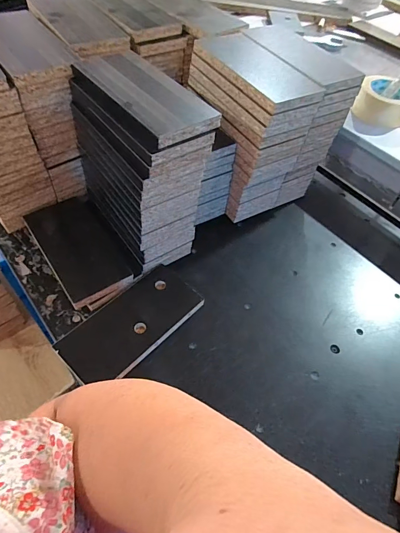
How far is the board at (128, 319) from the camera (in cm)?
46.0
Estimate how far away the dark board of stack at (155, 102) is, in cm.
41.5
